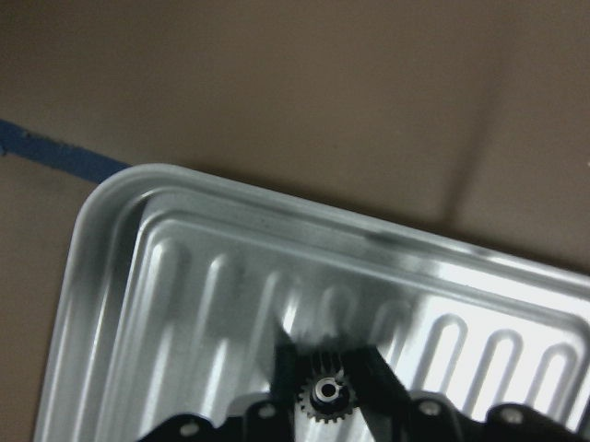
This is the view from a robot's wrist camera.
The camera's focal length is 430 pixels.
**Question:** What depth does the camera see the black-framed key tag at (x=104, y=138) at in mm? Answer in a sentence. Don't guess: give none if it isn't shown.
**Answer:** none

**Question:** Point to the ribbed silver tray. Don't guess: give none if it isn't shown.
**Answer:** (x=185, y=277)

**Question:** the depth at the surface at (x=262, y=75) in mm? Tell me briefly.
**Answer:** Looks like 141 mm.

**Question:** How far away from the viewer does the surface at (x=28, y=320) sit in mm? Tell me briefly.
**Answer:** Roughly 154 mm from the viewpoint.

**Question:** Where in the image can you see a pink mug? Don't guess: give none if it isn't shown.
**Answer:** none

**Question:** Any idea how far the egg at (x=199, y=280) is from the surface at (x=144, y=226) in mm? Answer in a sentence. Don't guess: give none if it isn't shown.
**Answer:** none

